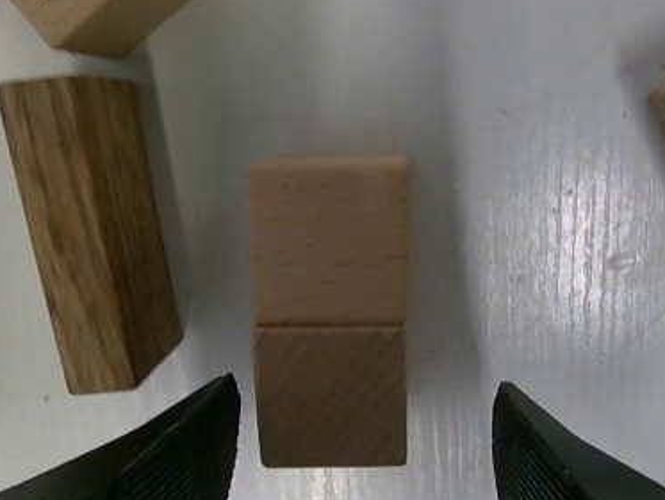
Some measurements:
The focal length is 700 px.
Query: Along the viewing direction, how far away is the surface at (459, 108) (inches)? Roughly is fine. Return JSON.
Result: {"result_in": 6}
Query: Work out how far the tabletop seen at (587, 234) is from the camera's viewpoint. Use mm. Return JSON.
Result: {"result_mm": 153}
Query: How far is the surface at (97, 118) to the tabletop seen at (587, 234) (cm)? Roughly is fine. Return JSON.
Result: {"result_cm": 10}
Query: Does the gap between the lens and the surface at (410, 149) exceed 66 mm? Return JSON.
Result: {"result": true}
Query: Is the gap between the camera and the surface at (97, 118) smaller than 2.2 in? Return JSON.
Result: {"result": false}
